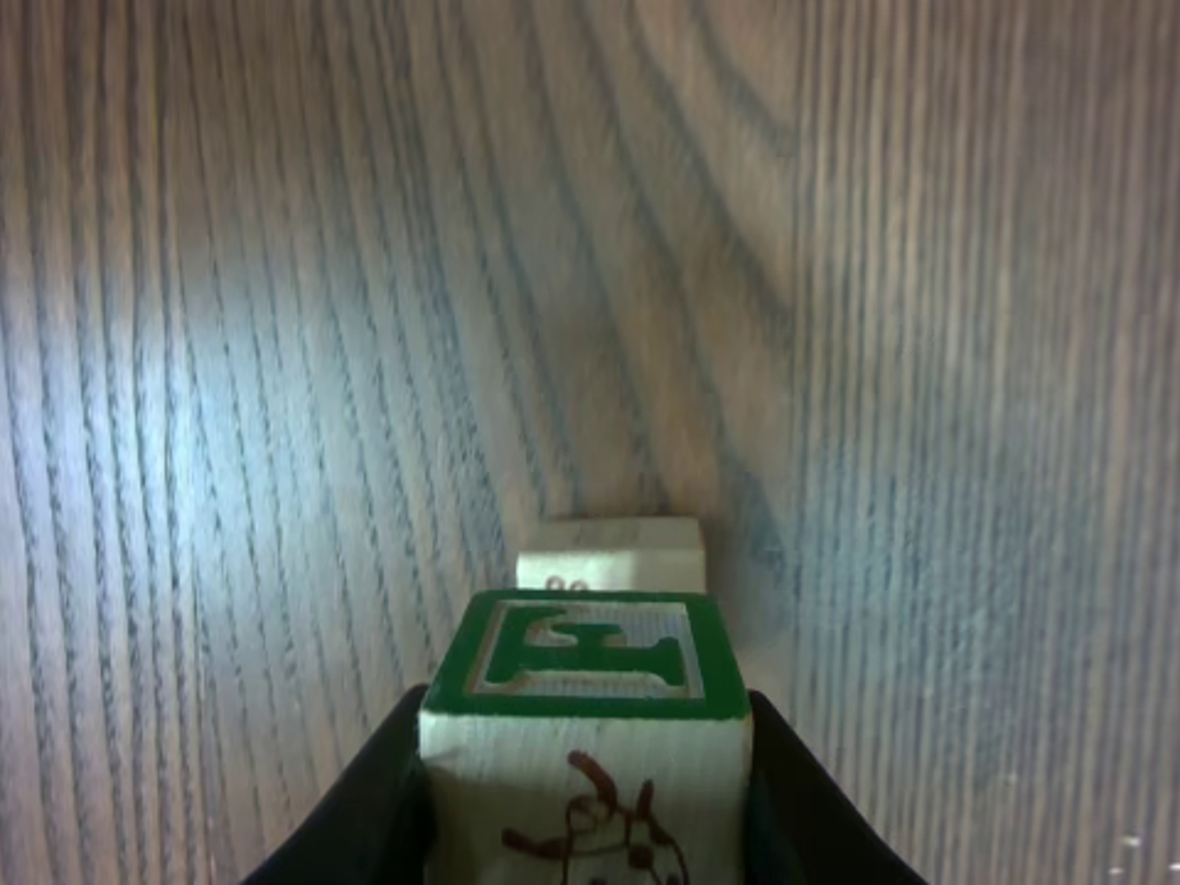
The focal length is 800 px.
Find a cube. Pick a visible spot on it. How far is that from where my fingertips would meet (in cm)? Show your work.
Where the fingertips would meet: at (610, 732), depth ≈ 9.5 cm
Cube: at (583, 716), depth ≈ 7.4 cm
Forward = object depth − fingertip depth = 7.4 − 9.5 = -2.1 cm
Right of the fingertips ≈ -0.2 cm
Down from the fingertips ≈ -0.9 cm
Total distance = √(forward² + right² + down²) = √((-2.1)² + (-0.2)² + (-0.9)²) = 2.3 cm
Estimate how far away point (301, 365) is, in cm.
15.6
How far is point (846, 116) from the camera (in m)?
0.147
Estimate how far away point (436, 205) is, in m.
0.152
